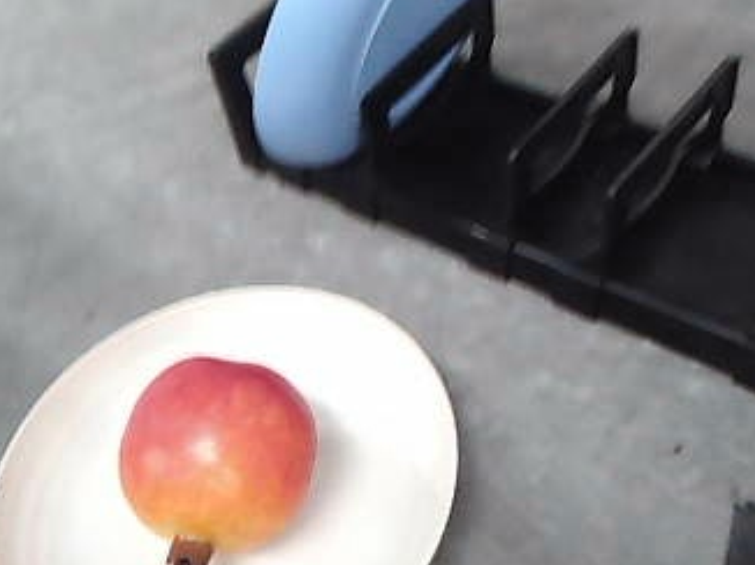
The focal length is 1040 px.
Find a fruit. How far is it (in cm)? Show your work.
Position in the image: (218, 455)
Edge pixels: (135, 516), (303, 396)
Size in the image = √((303 - 135)² + (516 - 396)²) = 206 px
True size ≈ 8.0 cm
Distance = focal length · true size / size in the image = 1040 · 8.0 / 206 = 40.4 cm
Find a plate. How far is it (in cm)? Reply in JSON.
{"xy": [369, 549], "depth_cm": 42.3}
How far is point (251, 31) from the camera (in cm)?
56.2
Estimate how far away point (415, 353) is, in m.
0.464
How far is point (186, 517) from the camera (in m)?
0.398
